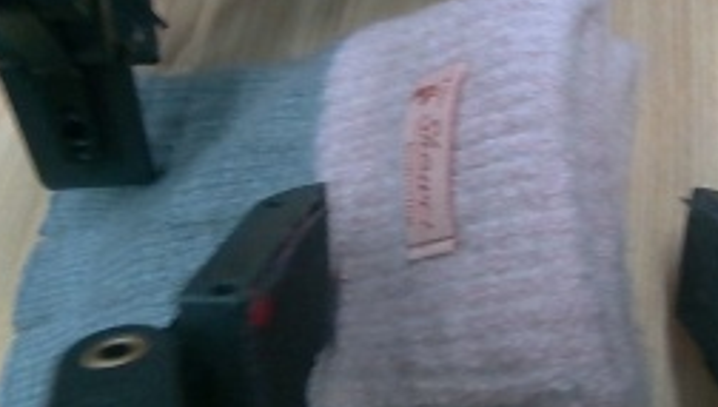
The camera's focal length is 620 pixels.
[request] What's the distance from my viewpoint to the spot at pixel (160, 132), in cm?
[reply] 16.4 centimeters
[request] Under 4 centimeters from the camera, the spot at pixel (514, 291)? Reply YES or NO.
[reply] NO
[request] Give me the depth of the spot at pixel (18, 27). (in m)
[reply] 0.099 meters
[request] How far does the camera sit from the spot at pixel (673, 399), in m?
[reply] 0.096 meters
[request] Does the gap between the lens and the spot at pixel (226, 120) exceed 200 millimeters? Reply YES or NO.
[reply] NO
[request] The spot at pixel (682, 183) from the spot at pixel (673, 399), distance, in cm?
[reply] 4.0 centimeters
